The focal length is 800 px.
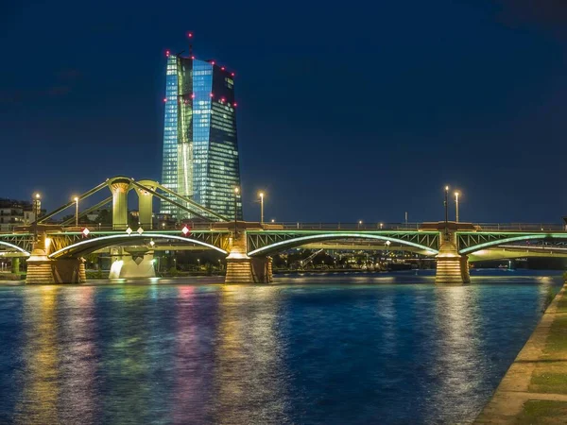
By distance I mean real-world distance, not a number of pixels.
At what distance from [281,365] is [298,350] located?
15.8 feet

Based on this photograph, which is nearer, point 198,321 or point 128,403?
point 128,403

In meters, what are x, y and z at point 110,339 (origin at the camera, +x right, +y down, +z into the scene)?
(-8.85, 6.49, 40.78)

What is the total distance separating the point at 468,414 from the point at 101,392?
1111 centimetres

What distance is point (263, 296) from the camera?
259ft

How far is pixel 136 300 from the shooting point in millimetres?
75500

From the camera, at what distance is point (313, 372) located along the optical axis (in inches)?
1117

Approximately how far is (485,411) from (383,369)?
1415 cm

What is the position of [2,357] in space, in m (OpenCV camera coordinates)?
(-12.06, 6.22, 34.28)

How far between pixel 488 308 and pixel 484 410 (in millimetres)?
44554

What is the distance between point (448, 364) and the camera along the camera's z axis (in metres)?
29.4

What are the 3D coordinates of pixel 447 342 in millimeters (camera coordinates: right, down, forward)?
(7554, 5987, 36812)

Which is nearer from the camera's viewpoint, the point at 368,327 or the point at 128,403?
the point at 128,403

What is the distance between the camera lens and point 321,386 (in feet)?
83.0

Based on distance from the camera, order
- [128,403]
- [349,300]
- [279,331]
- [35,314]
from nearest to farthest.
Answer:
[128,403], [279,331], [35,314], [349,300]

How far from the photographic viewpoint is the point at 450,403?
2169 cm

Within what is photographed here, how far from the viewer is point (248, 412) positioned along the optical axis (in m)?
21.1

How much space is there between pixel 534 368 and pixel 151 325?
32.9 meters

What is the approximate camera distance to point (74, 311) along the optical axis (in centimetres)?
6162

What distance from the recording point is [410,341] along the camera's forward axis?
125ft

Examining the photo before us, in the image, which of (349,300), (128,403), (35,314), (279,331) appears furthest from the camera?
(349,300)

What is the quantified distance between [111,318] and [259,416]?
35.7m

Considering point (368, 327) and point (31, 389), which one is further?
point (368, 327)
